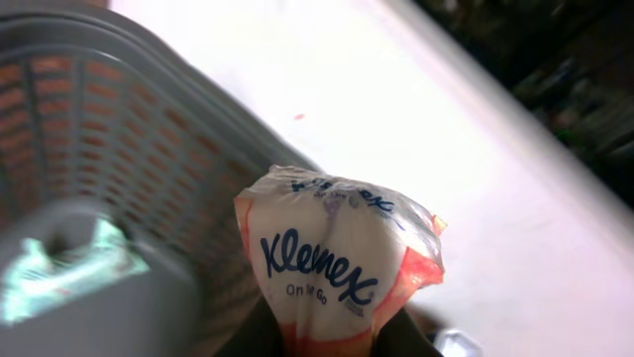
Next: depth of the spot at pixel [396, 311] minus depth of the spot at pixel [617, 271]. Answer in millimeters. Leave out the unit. -380
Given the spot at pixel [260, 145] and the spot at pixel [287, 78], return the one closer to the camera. spot at pixel [260, 145]
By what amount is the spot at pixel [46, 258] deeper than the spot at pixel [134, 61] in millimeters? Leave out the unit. 60
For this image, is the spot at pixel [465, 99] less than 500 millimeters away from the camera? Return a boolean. True
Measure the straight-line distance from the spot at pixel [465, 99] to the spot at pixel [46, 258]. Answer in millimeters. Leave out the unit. 494
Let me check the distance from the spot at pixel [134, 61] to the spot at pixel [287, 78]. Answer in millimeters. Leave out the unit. 247
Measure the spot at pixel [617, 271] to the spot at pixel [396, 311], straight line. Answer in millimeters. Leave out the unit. 563
